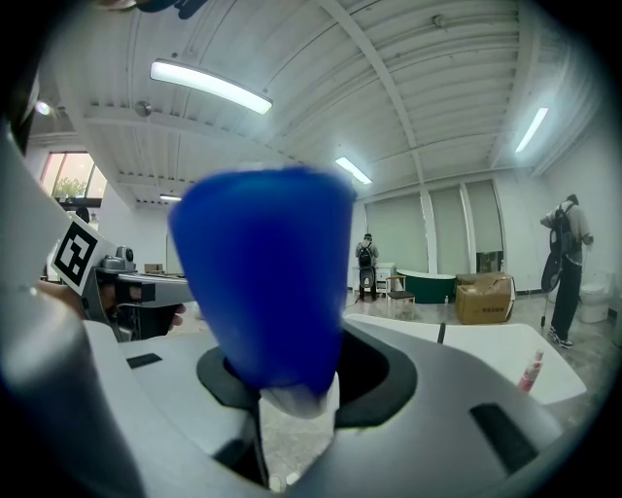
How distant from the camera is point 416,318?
6.434ft

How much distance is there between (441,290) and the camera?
2.283 m

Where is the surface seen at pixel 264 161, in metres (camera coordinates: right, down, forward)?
(-0.876, -1.565, 2.444)

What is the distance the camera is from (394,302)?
9.193ft

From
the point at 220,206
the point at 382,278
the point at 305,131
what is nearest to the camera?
the point at 220,206

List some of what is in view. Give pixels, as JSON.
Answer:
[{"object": "blue bottle", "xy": [262, 273]}]

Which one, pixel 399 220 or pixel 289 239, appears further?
pixel 399 220

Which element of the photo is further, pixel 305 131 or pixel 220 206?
pixel 305 131

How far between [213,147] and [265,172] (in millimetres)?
2831

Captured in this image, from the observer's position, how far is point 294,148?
2197 mm

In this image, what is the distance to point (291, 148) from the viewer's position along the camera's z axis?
2.193 metres

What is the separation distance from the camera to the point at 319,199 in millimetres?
75

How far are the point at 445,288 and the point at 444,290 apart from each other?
0.043m

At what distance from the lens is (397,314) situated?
2228 millimetres

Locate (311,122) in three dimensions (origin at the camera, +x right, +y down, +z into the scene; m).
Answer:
(-0.005, -1.698, 1.656)

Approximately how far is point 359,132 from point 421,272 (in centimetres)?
340.1

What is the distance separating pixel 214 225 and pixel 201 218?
0.010 m

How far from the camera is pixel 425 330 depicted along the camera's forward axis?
2.661 ft
